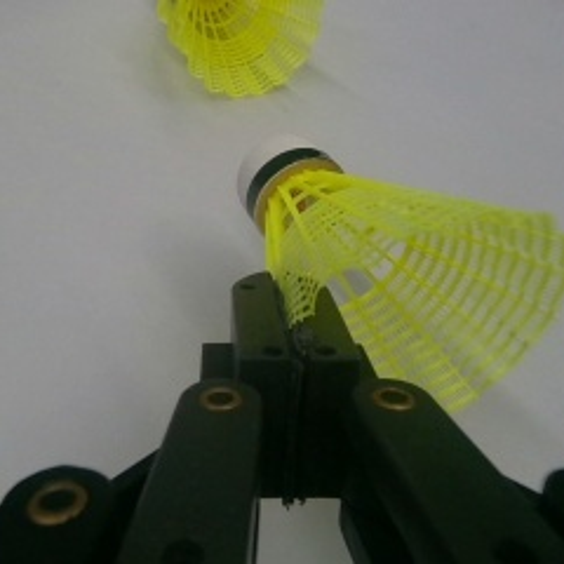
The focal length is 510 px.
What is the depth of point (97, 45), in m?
0.246
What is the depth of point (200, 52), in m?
0.234
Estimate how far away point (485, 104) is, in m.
0.242
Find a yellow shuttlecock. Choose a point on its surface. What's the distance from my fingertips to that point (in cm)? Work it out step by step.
Where the fingertips would meet: at (272, 311), depth ≈ 11.2 cm
Yellow shuttlecock: at (245, 41), depth ≈ 24.2 cm
Forward = object depth - fingertip depth = 24.2 - 11.2 = 13.0 cm
Right of the fingertips ≈ -0.2 cm
Down from the fingertips ≈ -12.1 cm
Straight-line distance = √(forward² + right² + down²) = √(13.0² + (-0.2)² + (-12.1)²) = 17.8 cm
